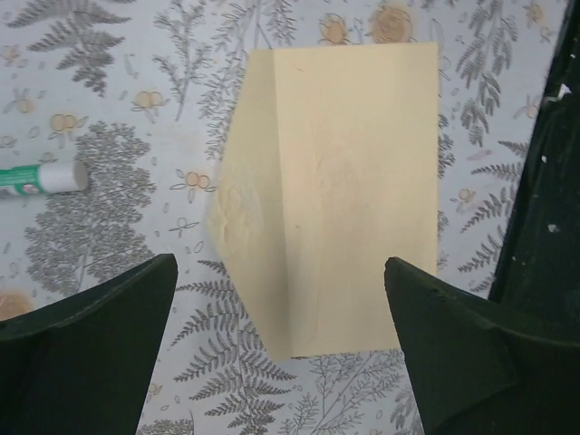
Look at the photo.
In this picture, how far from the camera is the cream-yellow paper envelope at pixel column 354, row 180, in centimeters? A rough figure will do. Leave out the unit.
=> 25
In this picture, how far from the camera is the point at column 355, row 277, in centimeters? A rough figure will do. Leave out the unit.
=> 26
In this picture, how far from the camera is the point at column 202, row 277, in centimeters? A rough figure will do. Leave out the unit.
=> 26
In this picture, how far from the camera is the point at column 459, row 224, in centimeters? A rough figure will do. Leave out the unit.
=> 26
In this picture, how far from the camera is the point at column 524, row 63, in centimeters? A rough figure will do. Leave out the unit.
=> 24
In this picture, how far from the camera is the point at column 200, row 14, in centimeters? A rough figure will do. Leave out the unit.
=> 23
